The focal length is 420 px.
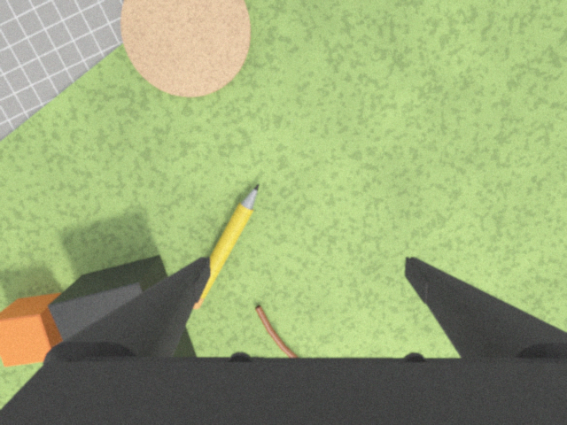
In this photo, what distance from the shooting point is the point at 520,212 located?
0.319 m

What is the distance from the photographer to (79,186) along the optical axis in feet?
1.017

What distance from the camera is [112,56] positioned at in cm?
28.7

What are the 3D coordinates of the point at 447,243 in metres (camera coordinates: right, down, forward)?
(0.127, 0.024, 0.325)

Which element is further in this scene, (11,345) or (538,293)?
(538,293)

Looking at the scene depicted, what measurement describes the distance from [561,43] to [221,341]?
13.04 inches

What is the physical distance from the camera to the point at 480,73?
0.293 meters

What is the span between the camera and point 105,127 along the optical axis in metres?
0.300

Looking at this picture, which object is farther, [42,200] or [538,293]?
[538,293]

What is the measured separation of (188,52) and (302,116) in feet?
0.290

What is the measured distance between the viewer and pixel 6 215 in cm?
31.5

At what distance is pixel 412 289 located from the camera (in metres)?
0.334

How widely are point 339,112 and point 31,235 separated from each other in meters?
0.248

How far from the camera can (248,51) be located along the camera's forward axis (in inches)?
11.33

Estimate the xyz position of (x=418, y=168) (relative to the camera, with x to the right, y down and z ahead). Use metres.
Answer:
(0.099, -0.032, 0.310)

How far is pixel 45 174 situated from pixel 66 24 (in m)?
0.106

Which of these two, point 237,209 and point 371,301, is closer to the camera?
point 237,209
